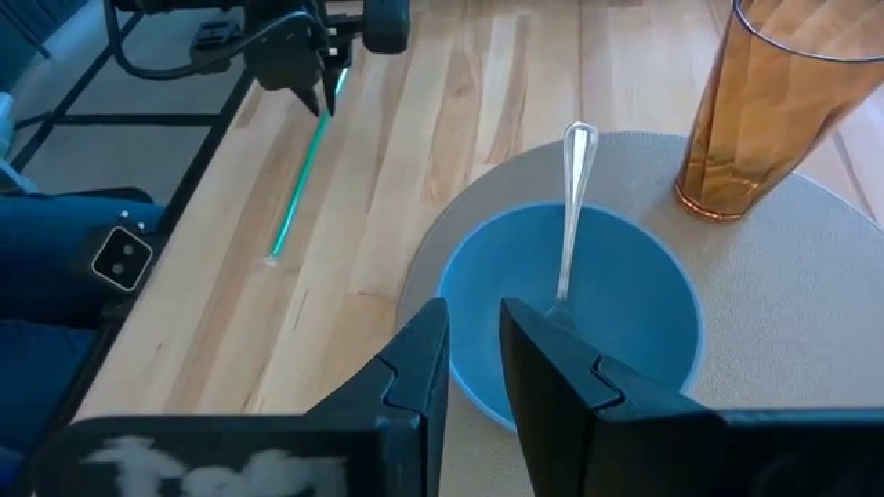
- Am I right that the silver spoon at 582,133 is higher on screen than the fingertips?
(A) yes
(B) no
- (A)
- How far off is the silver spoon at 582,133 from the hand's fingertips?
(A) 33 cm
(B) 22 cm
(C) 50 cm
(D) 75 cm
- (B)
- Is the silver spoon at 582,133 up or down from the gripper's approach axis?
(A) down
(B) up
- (B)
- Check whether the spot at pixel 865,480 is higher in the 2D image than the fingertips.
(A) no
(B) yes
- (A)
